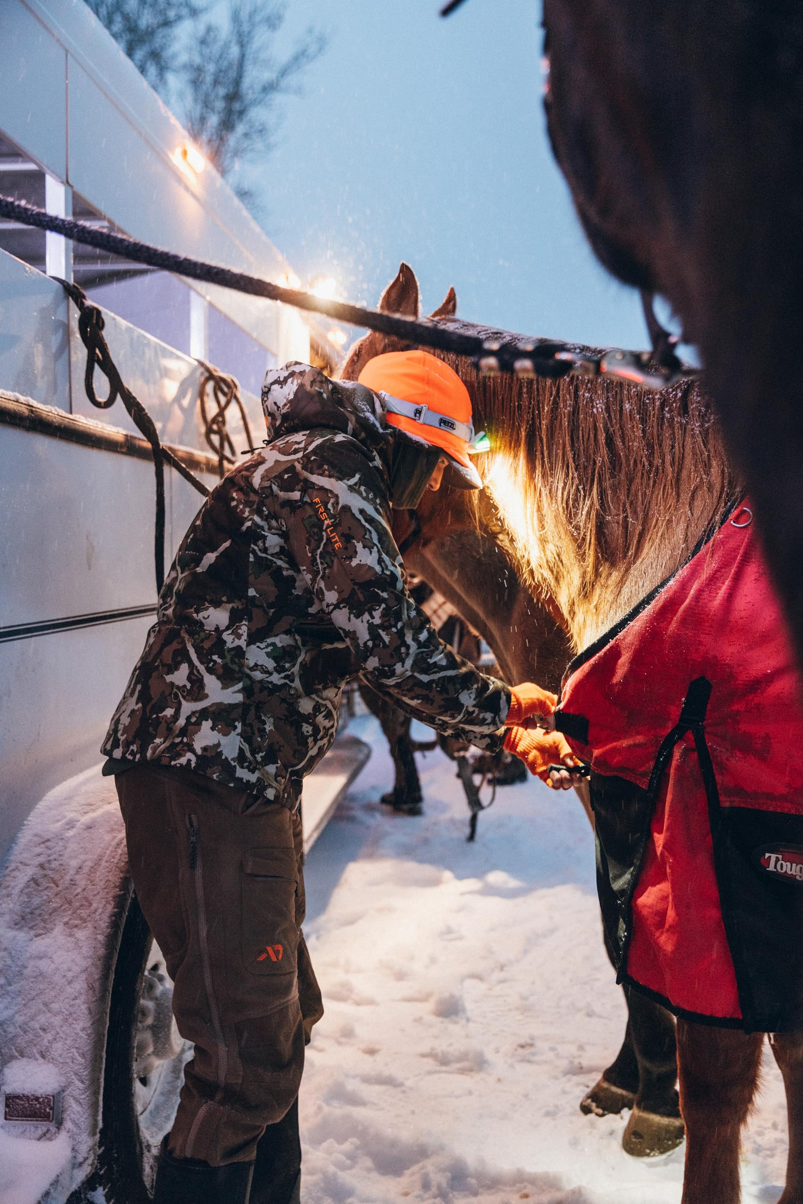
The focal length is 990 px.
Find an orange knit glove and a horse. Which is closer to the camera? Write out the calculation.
Orange knit glove: pixel (539, 750), depth ~ 201.2 cm
Horse: pixel (527, 655), depth ~ 233.4 cm
Depths: 201.2 < 233.4
Answer: orange knit glove
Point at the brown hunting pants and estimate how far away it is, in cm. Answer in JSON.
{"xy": [224, 949], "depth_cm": 169.8}
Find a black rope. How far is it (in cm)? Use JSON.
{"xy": [132, 408], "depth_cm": 225.9}
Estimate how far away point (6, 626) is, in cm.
185.2
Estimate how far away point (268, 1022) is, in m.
1.723
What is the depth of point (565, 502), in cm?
201.8
